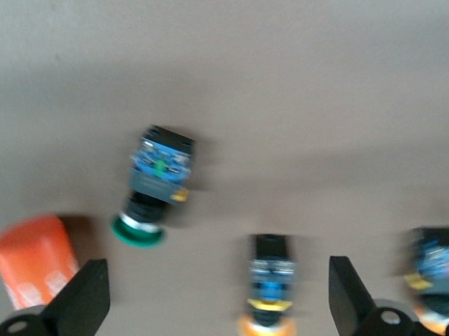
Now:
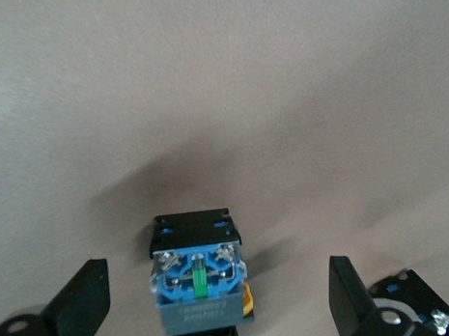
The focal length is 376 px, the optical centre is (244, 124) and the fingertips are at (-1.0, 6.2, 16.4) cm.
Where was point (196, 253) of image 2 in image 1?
[165, 150]
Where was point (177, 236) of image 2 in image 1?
[159, 138]
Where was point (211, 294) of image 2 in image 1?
[163, 178]
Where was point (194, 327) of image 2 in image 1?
[145, 191]
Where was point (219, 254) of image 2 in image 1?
[178, 158]
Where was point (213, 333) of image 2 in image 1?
[154, 200]
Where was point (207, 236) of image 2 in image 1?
[175, 146]
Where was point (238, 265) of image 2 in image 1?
[185, 169]
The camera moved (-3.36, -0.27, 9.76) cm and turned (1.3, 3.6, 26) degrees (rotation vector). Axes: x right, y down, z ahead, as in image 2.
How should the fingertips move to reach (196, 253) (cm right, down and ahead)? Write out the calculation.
In image 1: (165, 150)
Lens distortion: small
Corrected for the turn = (165, 150) rotated by (-1.3, -3.6, -26) degrees = (162, 197)
Disparity in y = 197 − 253 = -56 px
Pixels from centre = 197 − 124 = 73 px
Depth = (focal length × move down − pixels from centre × move ahead) / disparity = (376 × (-0.27) − 73 × 9.76) / (-56) = (-101.52 − 712.48) / (-56) = -814 / (-56) = 14.5 cm
Right of the camera = (x − centre x) × depth / focal length = (196 − 244) × 14.5 / 376 = -1.9 cm
Down from the camera = (y − centre y) × depth / focal length = (253 − 124) × 14.5 / 376 = 5.0 cm
Offset = (right, down, depth) − fingertips = (-1.9, 5.0, 14.5) − (-1.0, 6.2, 16.4) = (-0.9, -1.2, -1.9) cm
Would closing now pinch that exact spot? maybe
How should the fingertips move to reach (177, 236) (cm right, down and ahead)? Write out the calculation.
In image 1: (159, 138)
Lens distortion: small
Corrected for the turn = (159, 138) rotated by (-1.3, -3.6, -26) degrees = (151, 188)
Disparity in y = 188 − 236 = -48 px
Pixels from centre = 188 − 124 = 64 px
Depth = (focal length × move down − pixels from centre × move ahead) / disparity = (376 × (-0.27) − 64 × 9.76) / (-48) = (-101.52 − 624.64) / (-48) = -726.16 / (-48) = 15.1 cm
Right of the camera = (x − centre x) × depth / focal length = (177 − 244) × 15.1 / 376 = -2.7 cm
Down from the camera = (y − centre y) × depth / focal length = (236 − 124) × 15.1 / 376 = 4.5 cm
Offset = (right, down, depth) − fingertips = (-2.7, 4.5, 15.1) − (-1.0, 6.2, 16.4) = (-1.7, -1.7, -1.3) cm
Would closing now pinch that exact spot? no
